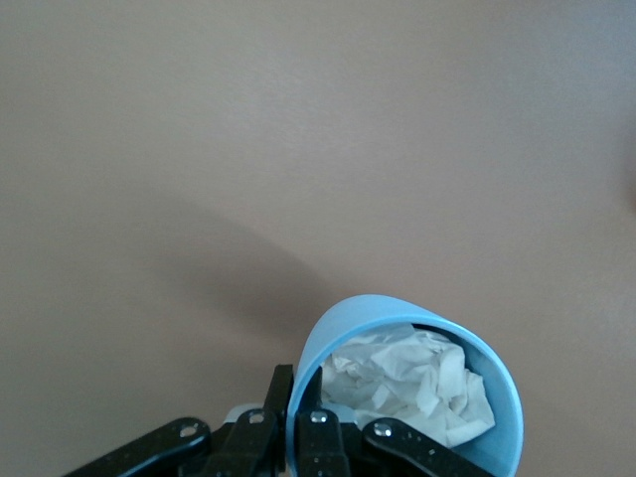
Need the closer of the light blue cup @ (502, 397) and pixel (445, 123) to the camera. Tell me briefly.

Pretty sure it's the light blue cup @ (502, 397).

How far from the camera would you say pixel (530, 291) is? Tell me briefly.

The camera is 28.0 centimeters from pixel (530, 291).

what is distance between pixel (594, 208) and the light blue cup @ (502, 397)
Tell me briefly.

About 20.1 centimeters.

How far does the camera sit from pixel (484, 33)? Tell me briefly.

Estimated at 25.9 centimeters.

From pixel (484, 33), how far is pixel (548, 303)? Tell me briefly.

I get 19.7 centimeters.

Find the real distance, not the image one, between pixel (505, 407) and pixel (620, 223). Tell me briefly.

approx 21.3 centimeters

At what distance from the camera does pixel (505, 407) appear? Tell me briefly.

Its depth is about 14.4 centimeters.

